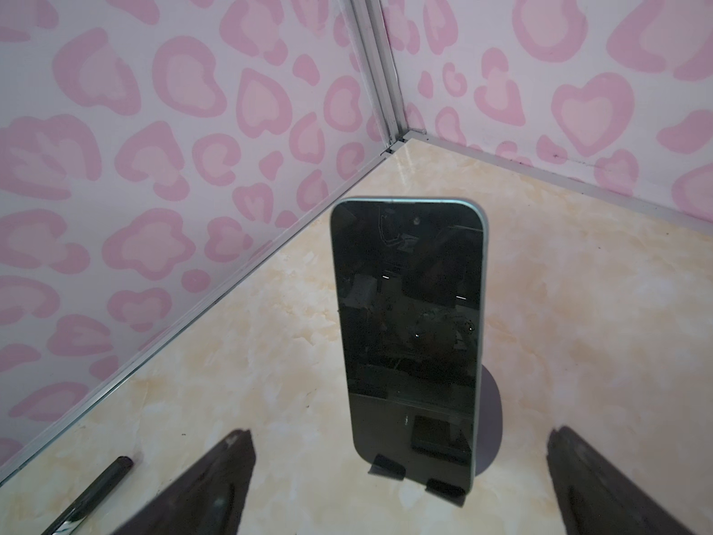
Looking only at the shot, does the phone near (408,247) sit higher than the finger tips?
yes
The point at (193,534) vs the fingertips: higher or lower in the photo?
lower
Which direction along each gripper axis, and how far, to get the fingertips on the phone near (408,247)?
right: 0.3 cm, up: 4.0 cm, forward: 5.6 cm
